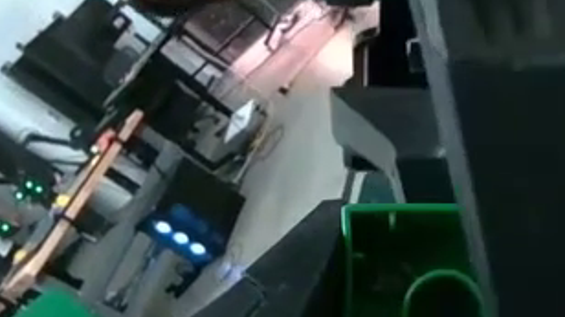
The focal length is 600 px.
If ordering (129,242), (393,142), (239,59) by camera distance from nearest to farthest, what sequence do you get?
(393,142) < (129,242) < (239,59)

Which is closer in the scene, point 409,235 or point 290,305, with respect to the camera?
point 290,305

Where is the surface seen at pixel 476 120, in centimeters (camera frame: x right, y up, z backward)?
(2.1, 0.4, -6.1)

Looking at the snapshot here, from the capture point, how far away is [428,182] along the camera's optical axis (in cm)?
13.0

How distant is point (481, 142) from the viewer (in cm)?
6.2

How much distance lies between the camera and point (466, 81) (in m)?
0.06

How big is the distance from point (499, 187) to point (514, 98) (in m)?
0.01

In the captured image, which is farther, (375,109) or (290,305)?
(375,109)

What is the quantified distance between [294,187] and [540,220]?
326.6cm

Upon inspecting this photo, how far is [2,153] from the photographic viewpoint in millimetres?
4061

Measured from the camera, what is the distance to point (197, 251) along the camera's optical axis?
11.923ft

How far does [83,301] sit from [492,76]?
12.170 ft

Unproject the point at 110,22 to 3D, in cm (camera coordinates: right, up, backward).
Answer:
(-116.2, 94.8, -433.2)

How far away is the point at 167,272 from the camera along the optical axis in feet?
12.44

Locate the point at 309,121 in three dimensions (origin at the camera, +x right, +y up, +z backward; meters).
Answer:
(0.181, 0.234, -3.783)

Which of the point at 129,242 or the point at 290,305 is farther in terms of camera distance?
the point at 129,242

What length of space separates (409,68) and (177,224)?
3.55 metres

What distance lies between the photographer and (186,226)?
3.63 m

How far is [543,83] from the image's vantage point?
0.06 metres

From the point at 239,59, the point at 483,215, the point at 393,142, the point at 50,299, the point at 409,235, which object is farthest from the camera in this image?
the point at 239,59

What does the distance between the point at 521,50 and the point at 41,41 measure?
4.43m

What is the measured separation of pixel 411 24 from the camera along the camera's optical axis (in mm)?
142

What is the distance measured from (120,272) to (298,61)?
1.93 meters
